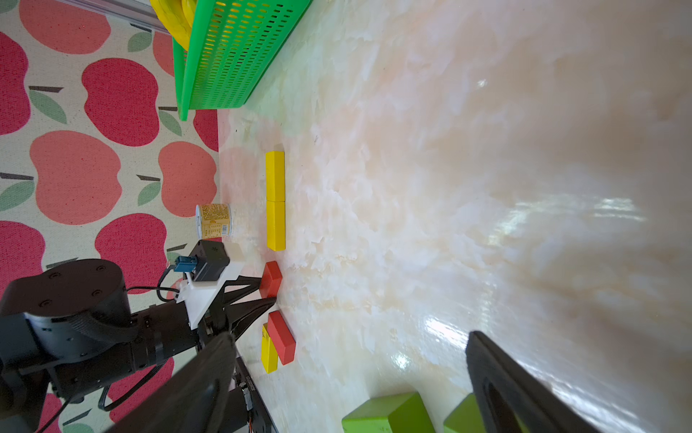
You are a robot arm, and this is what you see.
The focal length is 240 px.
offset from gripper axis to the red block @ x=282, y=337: 8.4 cm left / 19.0 cm down.
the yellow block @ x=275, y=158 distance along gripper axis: 24.1 cm.
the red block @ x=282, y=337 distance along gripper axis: 15.0 cm.
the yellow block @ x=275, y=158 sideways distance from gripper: 9.2 cm left.
